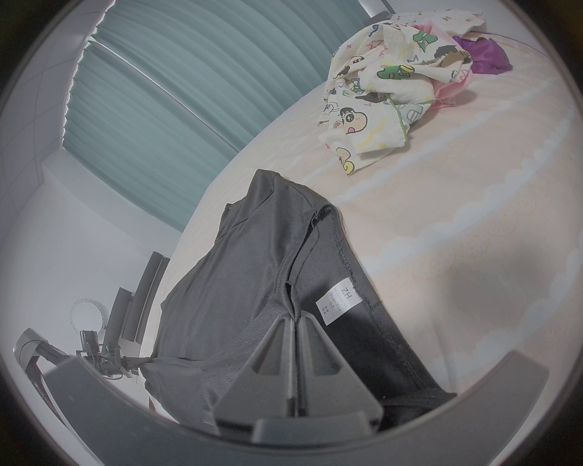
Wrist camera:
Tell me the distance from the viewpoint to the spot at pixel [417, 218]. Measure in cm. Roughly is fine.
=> ~9 cm
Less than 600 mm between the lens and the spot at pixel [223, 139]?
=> nope
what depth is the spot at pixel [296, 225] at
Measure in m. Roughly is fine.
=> ~0.17 m
